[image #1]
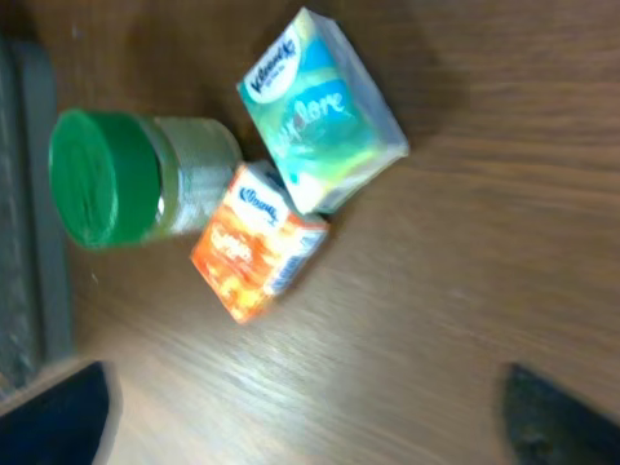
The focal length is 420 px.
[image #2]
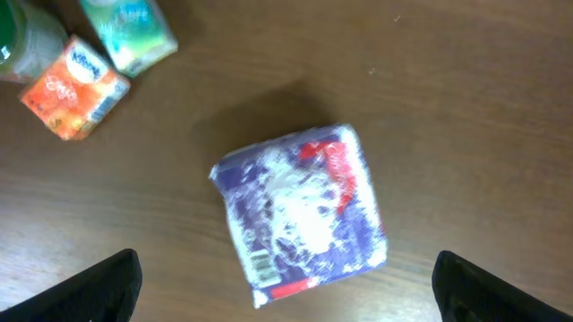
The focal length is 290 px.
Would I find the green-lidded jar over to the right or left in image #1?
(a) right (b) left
(b) left
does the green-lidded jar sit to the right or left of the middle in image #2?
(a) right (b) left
(b) left
